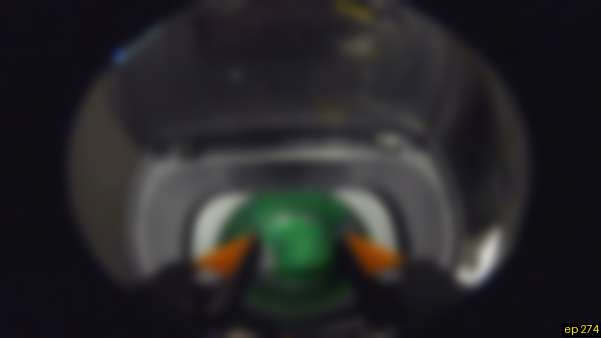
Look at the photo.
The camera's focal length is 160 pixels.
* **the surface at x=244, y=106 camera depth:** 5 inches
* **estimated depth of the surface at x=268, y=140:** 6 inches
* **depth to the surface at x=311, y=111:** 6 inches
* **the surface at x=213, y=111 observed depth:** 5 inches
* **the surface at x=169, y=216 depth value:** 5 inches
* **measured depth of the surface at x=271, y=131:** 6 inches
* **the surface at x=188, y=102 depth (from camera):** 5 inches
